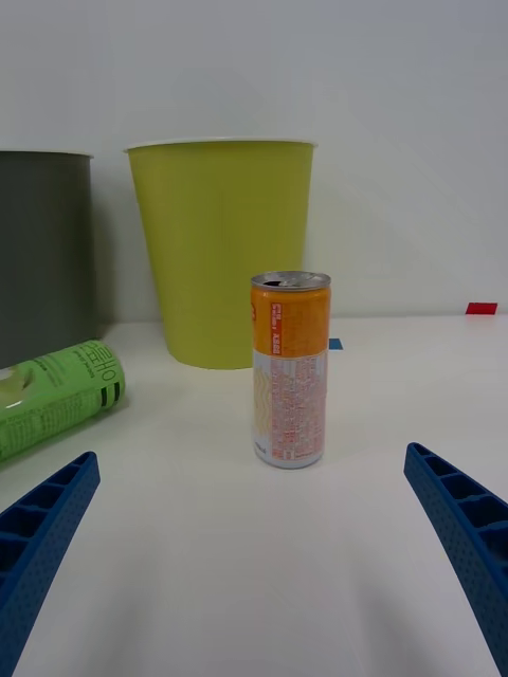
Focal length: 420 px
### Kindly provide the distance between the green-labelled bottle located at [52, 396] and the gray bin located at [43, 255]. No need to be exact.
around 19cm

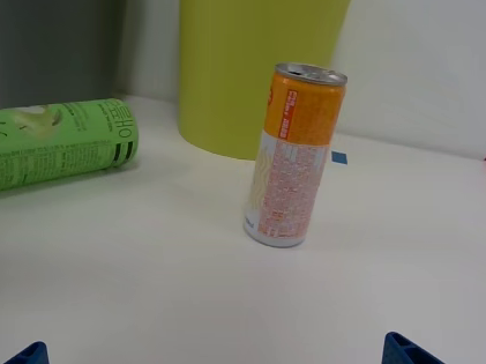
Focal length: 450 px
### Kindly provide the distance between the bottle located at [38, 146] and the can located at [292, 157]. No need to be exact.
around 20cm

